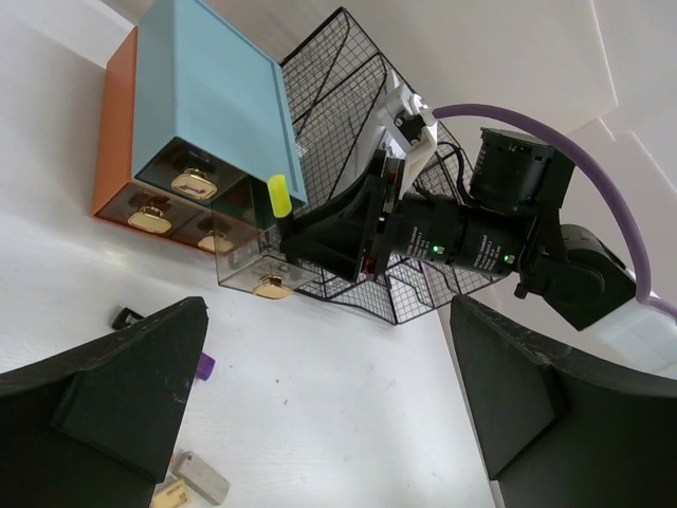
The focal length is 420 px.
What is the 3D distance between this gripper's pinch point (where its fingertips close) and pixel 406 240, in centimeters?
21.1

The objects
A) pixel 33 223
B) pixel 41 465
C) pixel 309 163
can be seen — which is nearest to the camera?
pixel 41 465

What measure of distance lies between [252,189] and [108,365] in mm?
337

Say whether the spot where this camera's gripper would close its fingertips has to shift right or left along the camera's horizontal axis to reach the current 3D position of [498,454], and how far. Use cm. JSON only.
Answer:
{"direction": "right", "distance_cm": 4.7}

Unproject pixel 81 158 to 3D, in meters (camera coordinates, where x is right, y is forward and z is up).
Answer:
(-0.269, 0.424, 0.105)

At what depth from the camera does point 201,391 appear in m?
0.418

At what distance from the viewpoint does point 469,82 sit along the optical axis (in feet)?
2.599

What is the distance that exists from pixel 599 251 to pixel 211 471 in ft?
1.268

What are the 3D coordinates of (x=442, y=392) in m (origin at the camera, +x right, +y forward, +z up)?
(0.210, 0.857, -0.274)

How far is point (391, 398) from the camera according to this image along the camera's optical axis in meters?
0.695

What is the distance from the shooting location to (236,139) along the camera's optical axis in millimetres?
401

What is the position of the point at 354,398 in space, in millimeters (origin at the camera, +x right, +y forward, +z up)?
(20, 612, -205)

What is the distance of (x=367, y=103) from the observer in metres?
0.605

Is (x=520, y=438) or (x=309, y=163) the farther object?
(x=309, y=163)

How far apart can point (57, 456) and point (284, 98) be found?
20.02 inches

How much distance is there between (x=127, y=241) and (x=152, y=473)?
14.43 inches

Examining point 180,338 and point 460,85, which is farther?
point 460,85

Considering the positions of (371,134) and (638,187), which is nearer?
(371,134)

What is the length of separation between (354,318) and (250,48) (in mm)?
435

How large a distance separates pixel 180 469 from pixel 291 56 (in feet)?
1.799

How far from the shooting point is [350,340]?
2.202ft

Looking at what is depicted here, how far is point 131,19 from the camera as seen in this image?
0.580 metres

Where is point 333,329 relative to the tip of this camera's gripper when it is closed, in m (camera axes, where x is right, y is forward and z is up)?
(-0.006, 0.497, -0.092)

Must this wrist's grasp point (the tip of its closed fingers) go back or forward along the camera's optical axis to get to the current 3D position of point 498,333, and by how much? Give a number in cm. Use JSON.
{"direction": "back", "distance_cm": 4.4}

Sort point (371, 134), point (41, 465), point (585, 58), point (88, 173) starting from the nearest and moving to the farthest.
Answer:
point (41, 465), point (88, 173), point (371, 134), point (585, 58)

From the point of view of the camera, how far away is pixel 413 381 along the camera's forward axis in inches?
30.64

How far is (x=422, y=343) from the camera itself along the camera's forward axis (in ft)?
2.891
